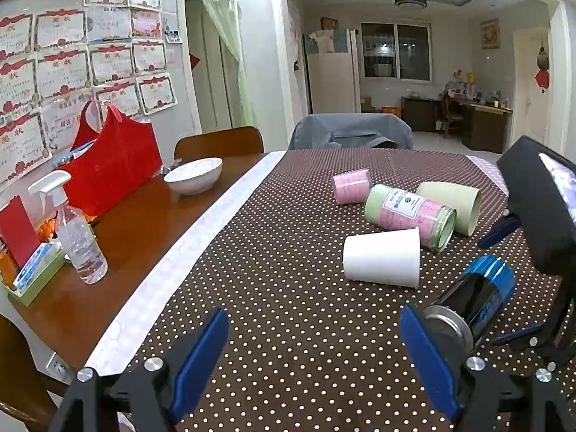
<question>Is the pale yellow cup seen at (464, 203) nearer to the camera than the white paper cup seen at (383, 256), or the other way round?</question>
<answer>the white paper cup</answer>
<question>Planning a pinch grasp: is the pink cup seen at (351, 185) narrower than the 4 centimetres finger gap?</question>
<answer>no</answer>
